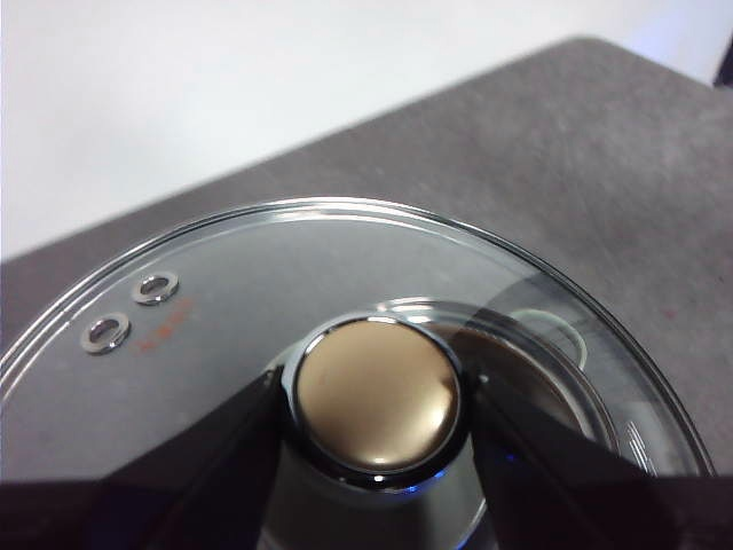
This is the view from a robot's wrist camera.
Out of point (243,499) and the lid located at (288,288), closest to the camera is point (243,499).
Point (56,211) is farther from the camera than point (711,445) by 7.6 inches.
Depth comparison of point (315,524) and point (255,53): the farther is point (255,53).
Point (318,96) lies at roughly 30.6 inches from the camera.
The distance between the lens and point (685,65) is 51.0 inches.
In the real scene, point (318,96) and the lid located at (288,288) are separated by 24.7 inches, point to point.
